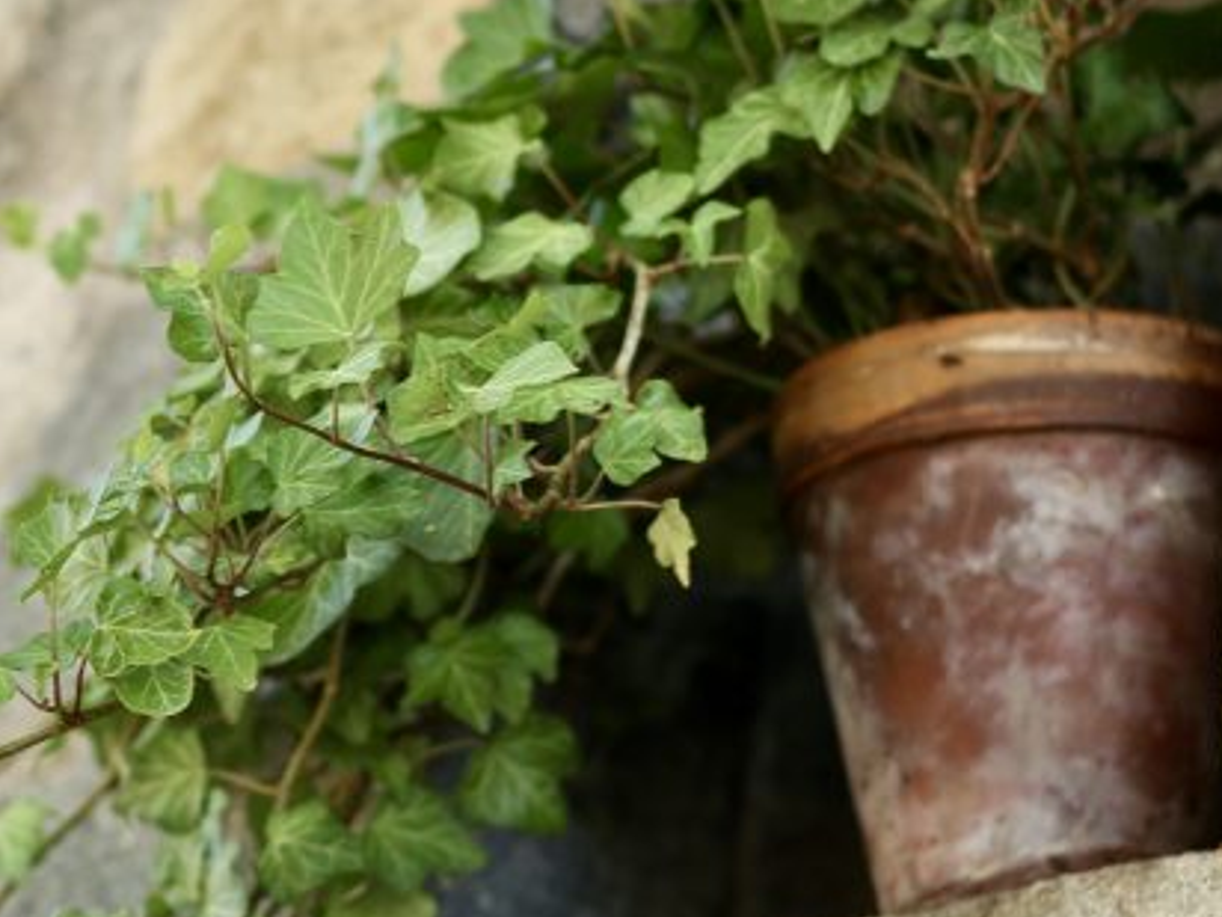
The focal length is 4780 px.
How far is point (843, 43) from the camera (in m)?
1.247
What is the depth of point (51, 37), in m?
1.647
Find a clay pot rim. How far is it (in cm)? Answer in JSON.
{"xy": [1006, 384], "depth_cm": 126.0}
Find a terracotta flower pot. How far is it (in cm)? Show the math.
Pixel: (1018, 583)
Edge pixels: (1012, 310), (1030, 876)
Apparent span = sqrt((1030 - 1012)^2 + (876 - 310)^2) = 566 px
Physical span ≈ 15.0 cm
Distance from the camera = focal length * physical span / apparent span = 4780 * 15.0 / 566 = 126.7 cm
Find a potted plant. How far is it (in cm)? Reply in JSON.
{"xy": [440, 491], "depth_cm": 120.5}
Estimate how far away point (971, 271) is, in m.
1.318
